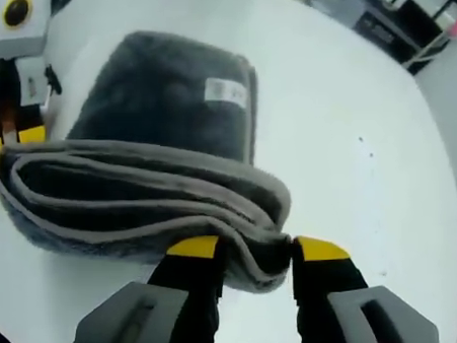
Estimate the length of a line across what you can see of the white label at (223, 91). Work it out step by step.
True size ≈ 4.8 cm
Edges: (205, 88), (247, 96)
Size in pixels = √((247 - 205)² + (96 - 88)²) = 43 px
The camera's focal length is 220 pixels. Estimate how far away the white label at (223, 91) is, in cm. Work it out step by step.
Depth = focal length · true size / size in pixels = 220 · 4.8 / 43 = 24.6 cm
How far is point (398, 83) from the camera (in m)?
0.602
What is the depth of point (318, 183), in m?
0.261
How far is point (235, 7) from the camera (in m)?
0.390
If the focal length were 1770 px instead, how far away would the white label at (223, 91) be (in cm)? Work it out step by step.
Depth = focal length · true size / size in pixels = 1770 · 4.8 / 43 = 197.6 cm
